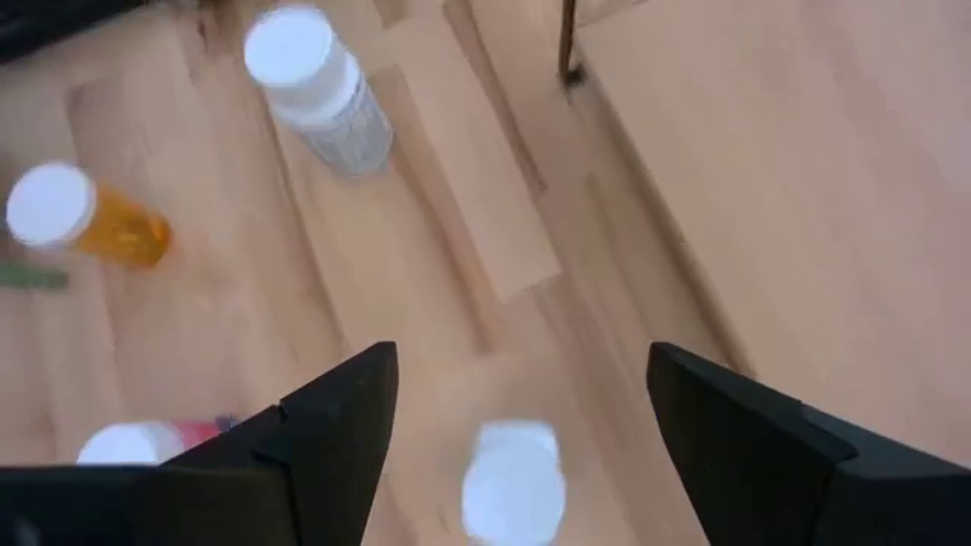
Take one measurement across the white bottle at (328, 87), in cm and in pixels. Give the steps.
True size ≈ 4.9 cm
Opposite edges: (277, 117), (359, 69)
Size in pixels = sqrt((359 - 277)^2 + (117 - 69)^2) = 95 px
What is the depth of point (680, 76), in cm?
26.2
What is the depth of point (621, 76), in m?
0.265
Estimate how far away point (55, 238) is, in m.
0.255
